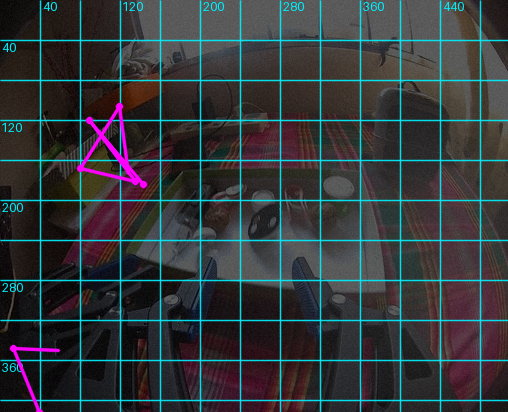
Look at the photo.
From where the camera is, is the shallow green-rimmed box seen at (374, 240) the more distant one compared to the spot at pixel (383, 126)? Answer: no
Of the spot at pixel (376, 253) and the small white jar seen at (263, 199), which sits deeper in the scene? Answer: the small white jar seen at (263, 199)
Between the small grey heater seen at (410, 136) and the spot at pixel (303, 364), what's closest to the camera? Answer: the spot at pixel (303, 364)
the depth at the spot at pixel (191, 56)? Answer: 44.8cm
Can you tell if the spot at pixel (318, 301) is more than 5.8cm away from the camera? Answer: yes
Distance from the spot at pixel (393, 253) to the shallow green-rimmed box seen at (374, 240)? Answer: 4.4cm
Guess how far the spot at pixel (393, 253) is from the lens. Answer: 15.9cm
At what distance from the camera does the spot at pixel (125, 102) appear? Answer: 37.8cm
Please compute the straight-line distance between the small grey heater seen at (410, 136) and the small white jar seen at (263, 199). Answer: 21.5cm
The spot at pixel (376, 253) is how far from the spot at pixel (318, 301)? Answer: 9.6cm
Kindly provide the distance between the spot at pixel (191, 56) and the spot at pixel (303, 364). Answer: 73.6cm
